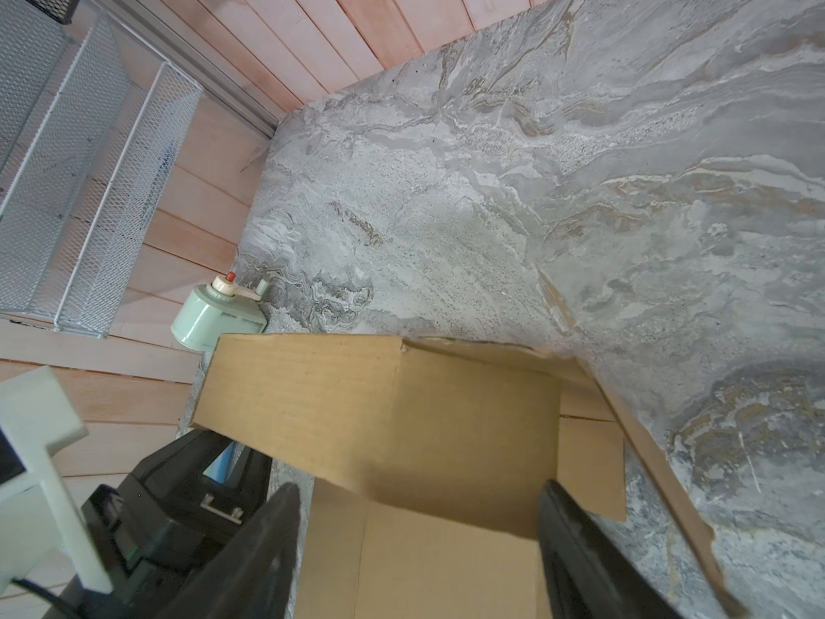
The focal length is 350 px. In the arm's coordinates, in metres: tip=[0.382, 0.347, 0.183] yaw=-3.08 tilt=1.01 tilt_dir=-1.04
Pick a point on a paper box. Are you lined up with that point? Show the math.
Paper box: at (422, 422)
Spot straight below the gripper: (424, 498)
Error right in the image ≈ 0.000 m
Error up in the image ≈ 0.020 m
Image right, in the arm's axes = (cos(yaw), sin(yaw)) = (cos(-3.08), sin(-3.08)) = (-0.998, -0.062)
Image up, in the arm's axes = (-sin(yaw), cos(yaw)) = (0.062, -0.998)
Move = error right · image right + error up · image up = 0.000 · (-0.998, -0.062) + 0.020 · (0.062, -0.998) = (0.001, -0.020) m
Goal = tip + move = (0.382, 0.347) + (0.001, -0.020) = (0.383, 0.327) m
Distance to move = √(0.001² + (-0.020)²) = 0.02002 m
Lined up (within 0.02 m)? 0.02002 ≥ 0.02, so no
